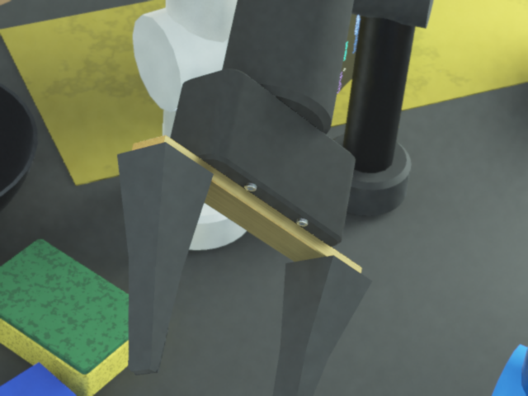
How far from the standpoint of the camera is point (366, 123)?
112.1cm

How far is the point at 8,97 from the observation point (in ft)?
3.775

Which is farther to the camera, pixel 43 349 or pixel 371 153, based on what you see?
pixel 371 153

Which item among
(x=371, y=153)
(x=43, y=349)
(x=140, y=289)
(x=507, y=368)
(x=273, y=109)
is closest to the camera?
(x=140, y=289)

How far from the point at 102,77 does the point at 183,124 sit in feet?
2.158

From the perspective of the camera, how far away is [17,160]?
3.735 feet

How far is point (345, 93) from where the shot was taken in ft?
4.186

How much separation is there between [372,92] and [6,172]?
11.12 inches

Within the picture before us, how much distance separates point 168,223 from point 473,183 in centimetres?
65.4

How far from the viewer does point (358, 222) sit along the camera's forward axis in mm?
1163

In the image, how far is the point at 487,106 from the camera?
4.195 feet

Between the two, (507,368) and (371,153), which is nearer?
(507,368)

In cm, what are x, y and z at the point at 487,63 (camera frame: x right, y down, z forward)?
(19.5, -11.7, 132.1)

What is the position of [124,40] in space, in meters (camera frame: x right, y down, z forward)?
(-0.121, -0.135, 1.308)

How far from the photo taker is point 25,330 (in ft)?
3.331

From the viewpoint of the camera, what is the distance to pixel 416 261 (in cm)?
113.5

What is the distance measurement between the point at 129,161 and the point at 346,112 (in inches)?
26.56

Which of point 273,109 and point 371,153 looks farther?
point 371,153

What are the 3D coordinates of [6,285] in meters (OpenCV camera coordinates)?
(-0.177, 0.060, 1.043)

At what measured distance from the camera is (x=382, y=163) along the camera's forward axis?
3.771 ft

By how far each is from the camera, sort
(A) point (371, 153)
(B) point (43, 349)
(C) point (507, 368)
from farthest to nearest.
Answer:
(A) point (371, 153) → (B) point (43, 349) → (C) point (507, 368)

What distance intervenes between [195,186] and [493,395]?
0.357m

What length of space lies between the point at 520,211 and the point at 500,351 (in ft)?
0.494
